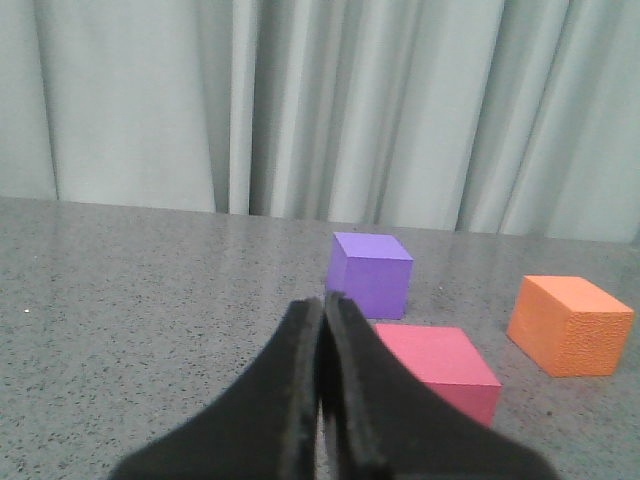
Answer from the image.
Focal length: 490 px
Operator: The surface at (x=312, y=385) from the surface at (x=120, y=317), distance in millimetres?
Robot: 354 millimeters
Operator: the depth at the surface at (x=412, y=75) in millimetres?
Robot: 674 millimeters
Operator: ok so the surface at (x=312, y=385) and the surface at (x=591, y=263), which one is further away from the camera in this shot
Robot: the surface at (x=591, y=263)
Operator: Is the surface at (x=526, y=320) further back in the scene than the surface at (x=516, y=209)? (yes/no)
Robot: no
